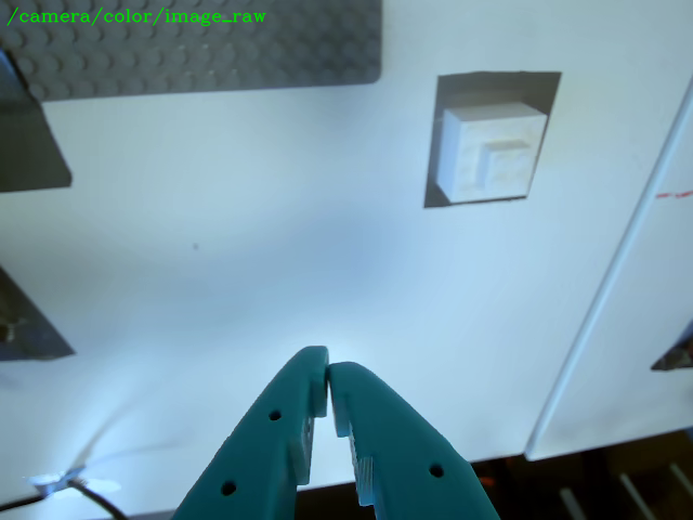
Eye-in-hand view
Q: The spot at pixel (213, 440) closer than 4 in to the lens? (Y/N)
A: N
